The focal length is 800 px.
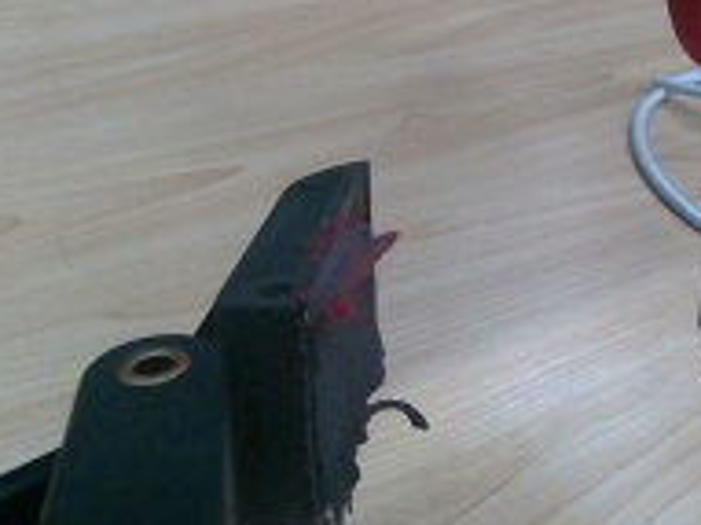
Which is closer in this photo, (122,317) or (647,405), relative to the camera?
(647,405)

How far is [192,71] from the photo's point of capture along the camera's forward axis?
335mm

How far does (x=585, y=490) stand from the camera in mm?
205

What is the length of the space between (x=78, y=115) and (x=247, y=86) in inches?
2.52

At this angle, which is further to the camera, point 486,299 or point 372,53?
point 372,53

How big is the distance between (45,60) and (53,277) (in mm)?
124

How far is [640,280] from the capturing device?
0.847 ft

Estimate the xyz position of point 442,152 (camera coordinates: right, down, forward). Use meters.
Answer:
(0.036, -0.043, 0.304)

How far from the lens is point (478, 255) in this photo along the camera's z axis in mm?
265

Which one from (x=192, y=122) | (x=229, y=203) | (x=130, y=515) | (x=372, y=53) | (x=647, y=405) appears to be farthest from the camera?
(x=372, y=53)

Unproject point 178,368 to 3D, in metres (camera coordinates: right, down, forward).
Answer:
(-0.015, 0.009, 0.074)

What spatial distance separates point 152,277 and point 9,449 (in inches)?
2.47

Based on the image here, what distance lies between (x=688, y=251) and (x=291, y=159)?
0.15m

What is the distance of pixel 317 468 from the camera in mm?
81

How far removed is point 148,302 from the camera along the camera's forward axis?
0.25m

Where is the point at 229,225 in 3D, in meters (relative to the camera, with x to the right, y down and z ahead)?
(-0.039, -0.013, 0.271)

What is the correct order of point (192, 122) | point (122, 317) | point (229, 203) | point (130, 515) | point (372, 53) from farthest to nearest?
point (372, 53) > point (192, 122) > point (229, 203) > point (122, 317) > point (130, 515)

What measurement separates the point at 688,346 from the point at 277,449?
0.19 m

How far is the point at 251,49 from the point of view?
1.149ft

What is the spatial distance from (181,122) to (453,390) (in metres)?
0.15

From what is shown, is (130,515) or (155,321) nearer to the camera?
(130,515)

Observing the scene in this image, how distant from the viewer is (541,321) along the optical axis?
0.805 feet

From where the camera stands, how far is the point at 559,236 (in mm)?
273
